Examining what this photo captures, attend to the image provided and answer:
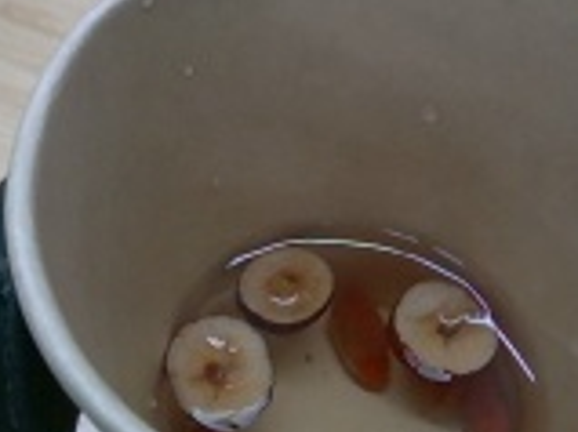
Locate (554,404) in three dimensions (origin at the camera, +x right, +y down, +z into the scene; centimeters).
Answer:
(3.5, 2.5, 10.7)

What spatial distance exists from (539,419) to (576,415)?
15 millimetres

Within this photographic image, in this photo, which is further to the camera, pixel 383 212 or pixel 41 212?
pixel 383 212

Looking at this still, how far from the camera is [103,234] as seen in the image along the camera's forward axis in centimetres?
9.3

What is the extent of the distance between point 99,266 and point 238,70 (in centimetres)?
3.2

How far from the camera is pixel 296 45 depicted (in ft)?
0.345

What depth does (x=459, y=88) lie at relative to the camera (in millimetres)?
108

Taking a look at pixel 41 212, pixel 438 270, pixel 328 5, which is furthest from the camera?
pixel 438 270

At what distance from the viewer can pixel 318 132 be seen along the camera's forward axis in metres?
0.123

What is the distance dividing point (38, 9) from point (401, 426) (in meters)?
0.174

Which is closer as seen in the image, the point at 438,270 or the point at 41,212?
the point at 41,212

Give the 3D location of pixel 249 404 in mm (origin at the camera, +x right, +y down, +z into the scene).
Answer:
(-5, 26, 112)

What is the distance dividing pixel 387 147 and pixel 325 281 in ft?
0.084

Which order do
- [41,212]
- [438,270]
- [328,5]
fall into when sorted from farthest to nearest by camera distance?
[438,270], [328,5], [41,212]

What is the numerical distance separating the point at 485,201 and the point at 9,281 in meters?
0.076

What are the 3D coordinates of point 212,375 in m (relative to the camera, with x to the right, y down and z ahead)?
(-0.011, 0.023, 0.116)

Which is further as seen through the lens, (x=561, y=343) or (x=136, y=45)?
(x=561, y=343)

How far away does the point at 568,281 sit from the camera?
0.105 metres

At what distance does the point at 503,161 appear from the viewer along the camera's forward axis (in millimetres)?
112

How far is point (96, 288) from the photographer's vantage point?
9.0cm

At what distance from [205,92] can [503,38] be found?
0.127ft

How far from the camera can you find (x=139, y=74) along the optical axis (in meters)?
0.091

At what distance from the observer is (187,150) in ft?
0.359
